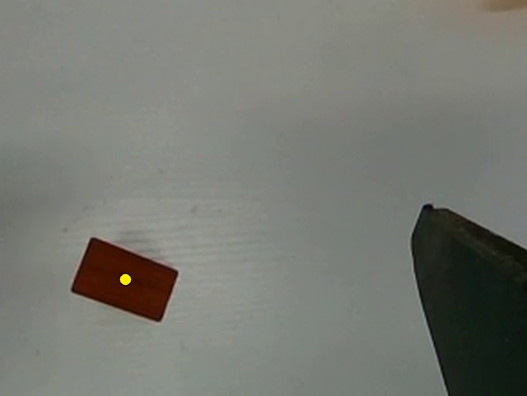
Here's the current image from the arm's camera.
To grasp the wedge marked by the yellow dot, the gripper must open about 29 mm.
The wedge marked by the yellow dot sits 368 mm from the camera.
